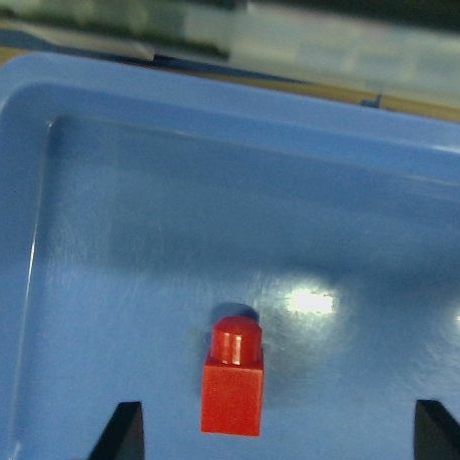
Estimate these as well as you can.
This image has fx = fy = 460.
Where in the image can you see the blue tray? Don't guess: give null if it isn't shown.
column 122, row 250

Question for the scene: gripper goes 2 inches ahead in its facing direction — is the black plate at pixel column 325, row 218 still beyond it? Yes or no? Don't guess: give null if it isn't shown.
null

